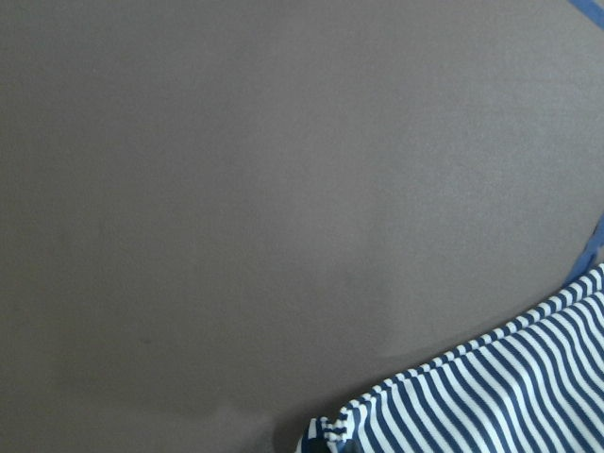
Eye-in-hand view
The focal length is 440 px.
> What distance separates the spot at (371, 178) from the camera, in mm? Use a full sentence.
Measured from the camera, the spot at (371, 178) is 189 mm away.
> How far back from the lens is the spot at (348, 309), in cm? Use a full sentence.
In camera coordinates, the spot at (348, 309) has a depth of 18.1 cm.
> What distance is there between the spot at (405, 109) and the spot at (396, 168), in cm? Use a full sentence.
The spot at (405, 109) and the spot at (396, 168) sit about 2.8 cm from each other.
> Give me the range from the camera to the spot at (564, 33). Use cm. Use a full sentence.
The camera sees the spot at (564, 33) at a depth of 21.7 cm.
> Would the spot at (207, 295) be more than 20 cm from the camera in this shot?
no
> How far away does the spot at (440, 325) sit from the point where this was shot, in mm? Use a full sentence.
The spot at (440, 325) lies at roughly 188 mm from the camera.
